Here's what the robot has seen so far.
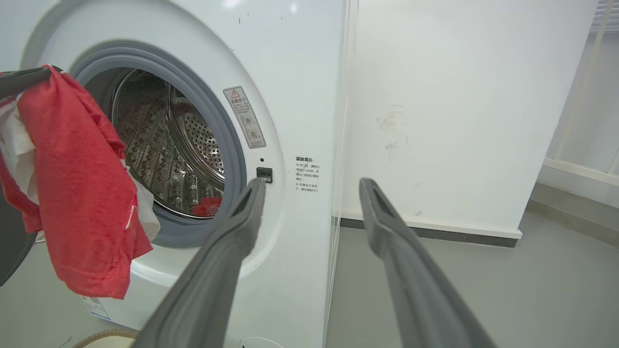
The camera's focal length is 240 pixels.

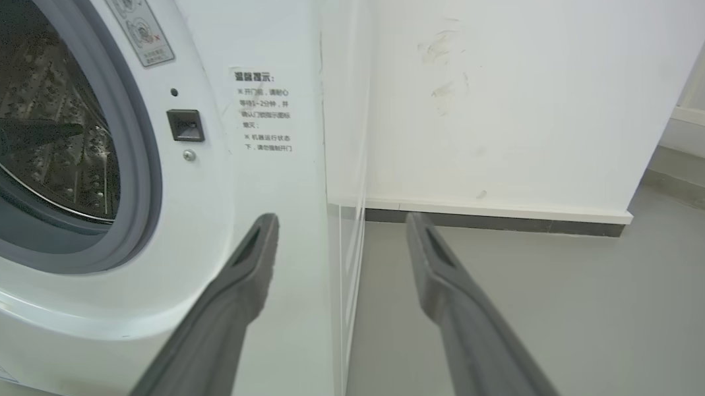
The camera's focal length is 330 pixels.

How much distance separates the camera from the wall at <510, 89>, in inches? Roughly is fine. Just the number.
29

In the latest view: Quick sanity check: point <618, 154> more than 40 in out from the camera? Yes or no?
no

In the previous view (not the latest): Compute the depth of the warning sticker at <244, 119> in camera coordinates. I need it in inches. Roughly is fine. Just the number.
12

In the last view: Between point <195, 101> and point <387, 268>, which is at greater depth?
point <387, 268>

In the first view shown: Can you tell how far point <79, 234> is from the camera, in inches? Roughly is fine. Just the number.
9

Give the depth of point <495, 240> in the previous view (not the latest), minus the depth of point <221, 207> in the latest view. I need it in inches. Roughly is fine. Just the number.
26

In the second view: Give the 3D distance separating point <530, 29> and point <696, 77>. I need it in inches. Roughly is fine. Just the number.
33

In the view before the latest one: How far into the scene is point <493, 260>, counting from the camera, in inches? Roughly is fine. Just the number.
33

